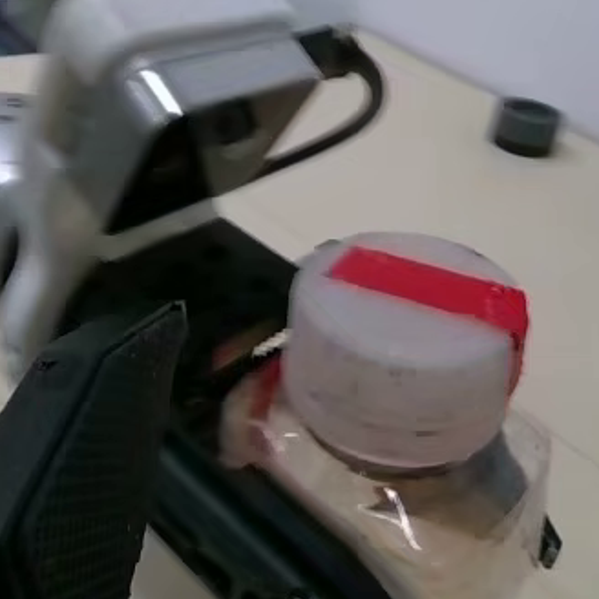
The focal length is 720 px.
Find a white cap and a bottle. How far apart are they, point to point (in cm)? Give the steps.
White cap: pixel (400, 382), depth ~ 10.3 cm
Bottle: pixel (380, 419), depth ~ 10.7 cm
Gap across the image ~ 0.7 cm
Depth gap = 10.7 - 10.3 = 0.4 cm
Distance = sqrt(gap across the image**2 + depth gap**2) = sqrt(0.7**2 + 0.4**2) = 0.8 cm
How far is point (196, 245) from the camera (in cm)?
17.7
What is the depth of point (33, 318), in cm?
16.8
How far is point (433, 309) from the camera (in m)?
0.112
